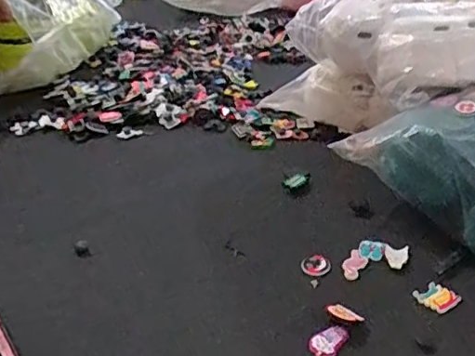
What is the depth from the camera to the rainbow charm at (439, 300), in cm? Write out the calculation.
Opposite edges: (415, 290), (452, 309)
Actual size parallel to the image plane ≈ 3.5 cm
Size in the image = √((452 − 415)² + (309 − 290)²) = 42 px
Focal length ≈ 560 px
Distance = focal length × actual size ÷ size in the image = 560 × 3.5 ÷ 42 = 46.7 cm
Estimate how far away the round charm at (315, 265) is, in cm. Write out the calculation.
Opposite edges: (300, 265), (331, 265)
Actual size parallel to the image plane ≈ 2.8 cm
Size in the image = 331 − 300 = 31 px
Distance = focal length × actual size ÷ size in the image = 560 × 2.8 ÷ 31 = 50.6 cm
